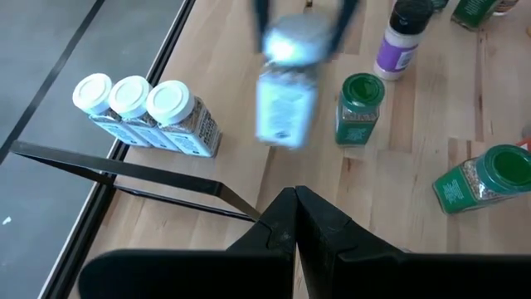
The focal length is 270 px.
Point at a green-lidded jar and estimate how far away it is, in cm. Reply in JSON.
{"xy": [362, 92], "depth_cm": 28.4}
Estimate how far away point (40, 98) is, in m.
1.641
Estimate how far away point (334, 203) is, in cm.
34.8
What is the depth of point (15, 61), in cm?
181.1
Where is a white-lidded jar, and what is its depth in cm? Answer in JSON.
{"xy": [91, 94], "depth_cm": 27.9}
